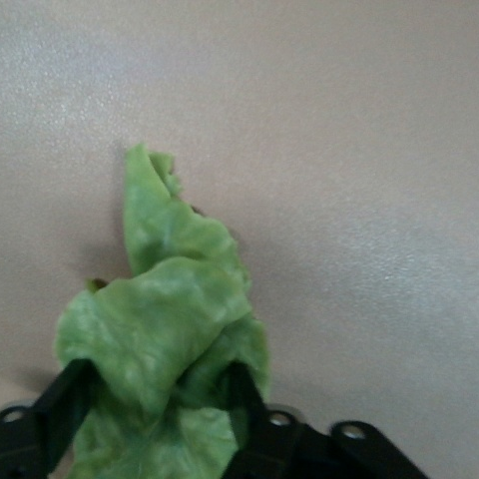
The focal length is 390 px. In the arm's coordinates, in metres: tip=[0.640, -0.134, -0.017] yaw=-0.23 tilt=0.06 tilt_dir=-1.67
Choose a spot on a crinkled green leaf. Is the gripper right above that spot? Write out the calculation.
Crinkled green leaf: at (165, 329)
Going straight down, the gripper lands at: (158, 390)
Error right in the image ≈ 0.006 m
Error up in the image ≈ 0.040 m
Image right, in the arm's axes = (cos(yaw), sin(yaw)) = (cos(-0.23), sin(-0.23)) = (0.974, -0.228)
Image up, in the arm's axes = (-sin(yaw), cos(yaw)) = (0.228, 0.974)
Move = error right · image right + error up · image up = 0.006 · (0.974, -0.228) + 0.040 · (0.228, 0.974) = (0.015, 0.038) m
Goal = tip + move = (0.640, -0.134) + (0.015, 0.038) = (0.655, -0.096) m
Length of the move = √(0.015² + 0.038²) = 0.041 m
Lined up (within 0.02 m)? 0.041 ≥ 0.02, so no
